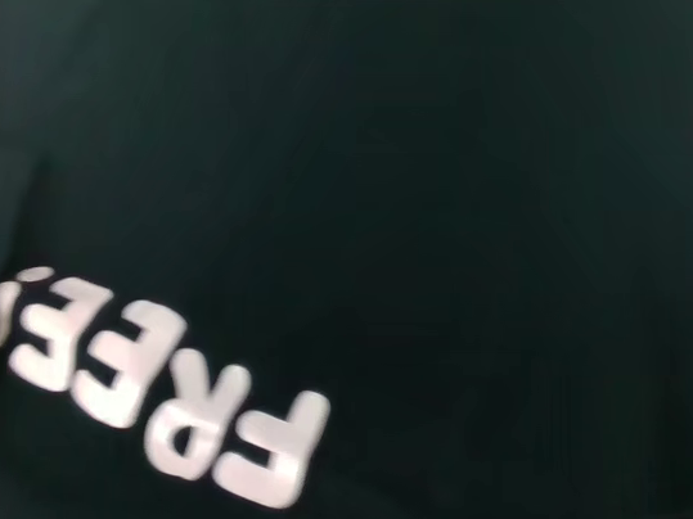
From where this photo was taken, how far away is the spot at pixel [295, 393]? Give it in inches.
Approx. 12.1 in.
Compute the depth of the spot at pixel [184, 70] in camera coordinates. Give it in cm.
Approx. 40.2 cm.
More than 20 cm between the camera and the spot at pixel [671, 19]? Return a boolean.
True
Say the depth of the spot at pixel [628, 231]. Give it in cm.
Approx. 29.6 cm.
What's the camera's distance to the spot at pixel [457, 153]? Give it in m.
Approx. 0.333 m.
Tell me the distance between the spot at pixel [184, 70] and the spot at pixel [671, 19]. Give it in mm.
Approx. 231 mm.
